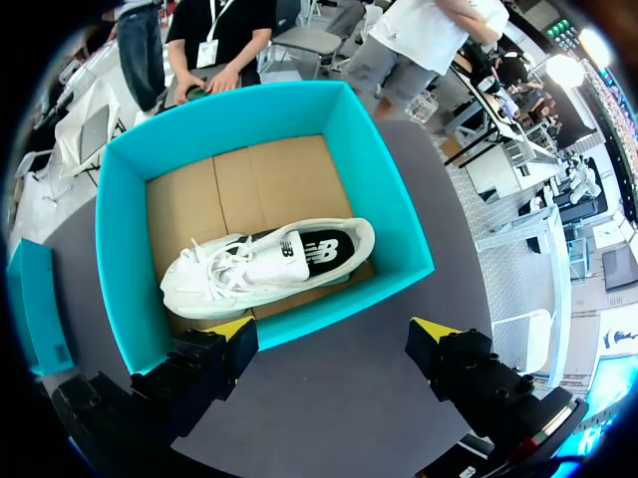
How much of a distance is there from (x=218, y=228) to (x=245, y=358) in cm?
25.2

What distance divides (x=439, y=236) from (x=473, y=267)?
5.70 inches

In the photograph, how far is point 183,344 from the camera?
0.204 ft

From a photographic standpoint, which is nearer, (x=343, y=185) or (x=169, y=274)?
(x=169, y=274)

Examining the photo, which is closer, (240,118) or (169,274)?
(169,274)

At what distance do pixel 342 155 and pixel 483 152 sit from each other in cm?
183.5

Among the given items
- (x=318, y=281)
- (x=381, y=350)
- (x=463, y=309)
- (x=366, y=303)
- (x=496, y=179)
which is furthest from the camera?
(x=496, y=179)

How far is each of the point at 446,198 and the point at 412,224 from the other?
0.297 m

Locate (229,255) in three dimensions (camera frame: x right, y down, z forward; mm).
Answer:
(-116, 12, 215)

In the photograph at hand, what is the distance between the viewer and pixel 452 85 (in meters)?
2.172

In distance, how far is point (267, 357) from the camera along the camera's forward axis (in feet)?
0.919

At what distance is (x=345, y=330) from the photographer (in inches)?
12.75

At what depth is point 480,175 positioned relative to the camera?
1609 mm

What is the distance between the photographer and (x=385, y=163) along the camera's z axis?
0.245 m

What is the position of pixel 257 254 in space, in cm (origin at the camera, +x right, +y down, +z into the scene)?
(-8.1, 1.0, 21.5)

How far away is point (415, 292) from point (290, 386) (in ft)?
0.927

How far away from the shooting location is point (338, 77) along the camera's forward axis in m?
1.495

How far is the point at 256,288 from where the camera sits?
207 mm

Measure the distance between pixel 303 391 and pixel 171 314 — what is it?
0.808ft

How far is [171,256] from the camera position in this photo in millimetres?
258

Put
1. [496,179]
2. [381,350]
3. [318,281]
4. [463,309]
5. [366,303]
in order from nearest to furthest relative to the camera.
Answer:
[366,303] < [318,281] < [381,350] < [463,309] < [496,179]

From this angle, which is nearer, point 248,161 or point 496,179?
point 248,161

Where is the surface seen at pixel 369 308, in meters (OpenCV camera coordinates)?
(0.061, 0.107, 0.342)
